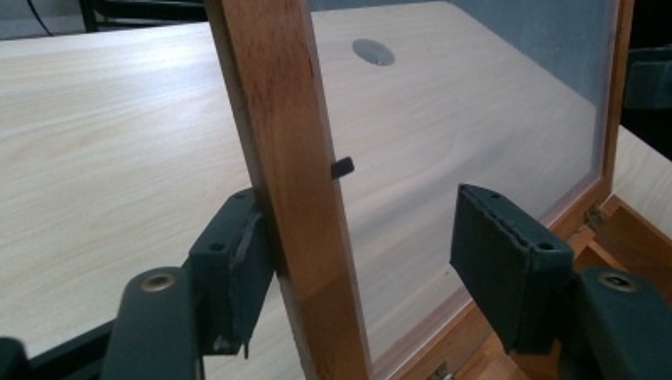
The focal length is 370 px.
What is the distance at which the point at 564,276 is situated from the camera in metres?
0.067

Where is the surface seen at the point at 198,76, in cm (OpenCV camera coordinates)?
(-11.1, -9.1, 29.1)

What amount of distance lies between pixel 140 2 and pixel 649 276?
940mm

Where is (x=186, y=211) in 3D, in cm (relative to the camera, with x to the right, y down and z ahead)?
(-8.9, 1.3, 21.5)

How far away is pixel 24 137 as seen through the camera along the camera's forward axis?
213mm

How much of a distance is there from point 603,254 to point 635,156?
0.284 m

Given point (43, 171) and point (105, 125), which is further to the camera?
point (105, 125)

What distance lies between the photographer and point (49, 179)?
0.202 m

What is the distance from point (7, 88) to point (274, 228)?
263 millimetres

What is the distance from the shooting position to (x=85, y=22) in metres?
0.779

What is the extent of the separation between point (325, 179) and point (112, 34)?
303 millimetres

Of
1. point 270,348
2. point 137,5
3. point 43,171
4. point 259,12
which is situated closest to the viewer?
point 259,12

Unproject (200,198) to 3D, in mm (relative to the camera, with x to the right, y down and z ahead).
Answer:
(-84, 5, 223)

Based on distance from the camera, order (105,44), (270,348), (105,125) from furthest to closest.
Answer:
(105,44)
(105,125)
(270,348)

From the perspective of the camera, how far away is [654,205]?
0.368 metres

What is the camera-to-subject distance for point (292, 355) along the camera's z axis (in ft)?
0.601

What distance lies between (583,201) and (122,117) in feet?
0.997

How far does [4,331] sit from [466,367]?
0.649 ft

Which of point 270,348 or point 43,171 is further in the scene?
point 43,171

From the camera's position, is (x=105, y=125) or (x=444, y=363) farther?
(x=105, y=125)

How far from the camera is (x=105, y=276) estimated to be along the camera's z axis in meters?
0.180

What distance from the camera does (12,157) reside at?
0.203 m

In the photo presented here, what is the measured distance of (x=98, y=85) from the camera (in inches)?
10.04
